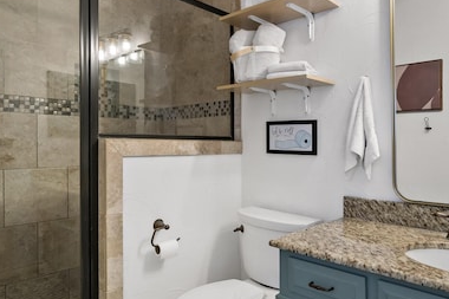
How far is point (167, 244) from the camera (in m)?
1.761
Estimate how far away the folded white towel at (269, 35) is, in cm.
188.8
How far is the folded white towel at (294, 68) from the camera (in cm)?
169.8
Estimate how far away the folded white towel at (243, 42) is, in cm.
195.5
